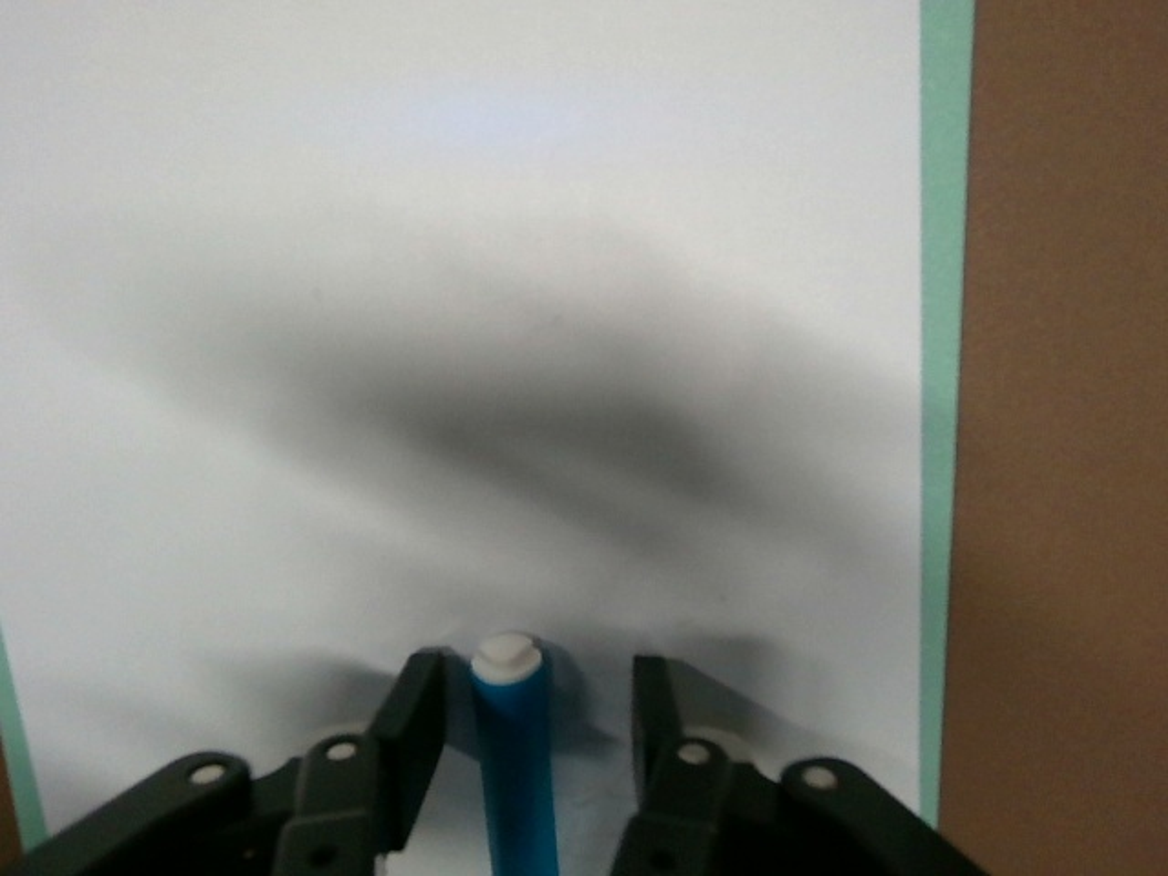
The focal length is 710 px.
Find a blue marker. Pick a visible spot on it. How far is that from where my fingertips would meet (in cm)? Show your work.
Where the fingertips would meet: pixel (542, 698), depth ~ 16.4 cm
Blue marker: pixel (508, 667), depth ~ 14.9 cm
Forward = object depth - fingertip depth = 14.9 - 16.4 = -1.5 cm
Right of the fingertips ~ -0.6 cm
Down from the fingertips ~ -1.2 cm
Straight-line distance = sqrt(forward**2 + right**2 + down**2) = sqrt((-1.5)**2 + (-0.6)**2 + (-1.2)**2) = 2.0 cm
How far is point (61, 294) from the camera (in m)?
0.15
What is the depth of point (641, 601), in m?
0.16
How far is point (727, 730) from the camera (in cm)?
16.2
